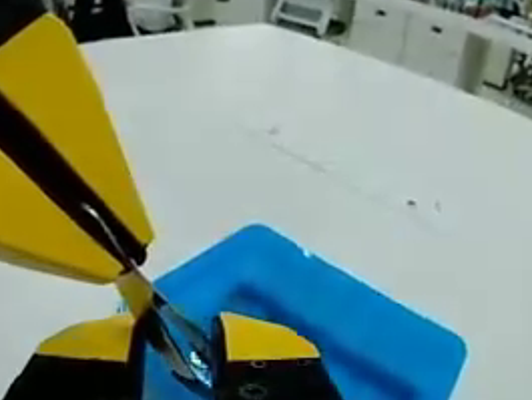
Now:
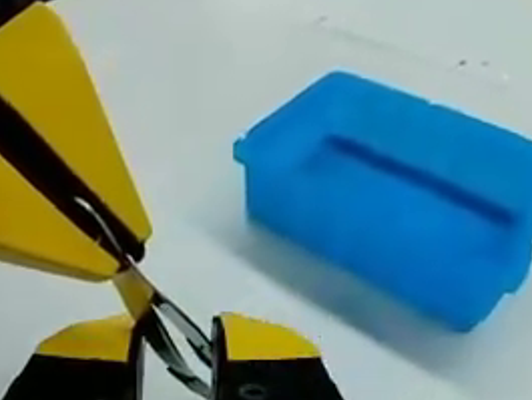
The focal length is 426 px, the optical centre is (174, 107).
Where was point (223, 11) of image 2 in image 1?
[177, 103]
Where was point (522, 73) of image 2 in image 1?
[475, 216]
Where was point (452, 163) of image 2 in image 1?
[363, 336]
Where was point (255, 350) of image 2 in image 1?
on the gripper
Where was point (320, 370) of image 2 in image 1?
on the gripper
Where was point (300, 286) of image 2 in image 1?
out of view
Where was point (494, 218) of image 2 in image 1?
[396, 395]
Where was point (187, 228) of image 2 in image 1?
hidden
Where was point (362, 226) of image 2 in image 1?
out of view
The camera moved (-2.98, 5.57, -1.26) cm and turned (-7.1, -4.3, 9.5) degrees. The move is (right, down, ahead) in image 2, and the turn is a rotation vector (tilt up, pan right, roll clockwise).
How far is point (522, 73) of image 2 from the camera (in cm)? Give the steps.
Same point in image 1: (475, 216)
Lens distortion: too large to triangulate
Estimated depth ~ 36.4 cm
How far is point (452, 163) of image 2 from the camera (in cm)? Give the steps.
Same point in image 1: (363, 336)
Lens distortion: too large to triangulate
Estimated depth ~ 23.7 cm
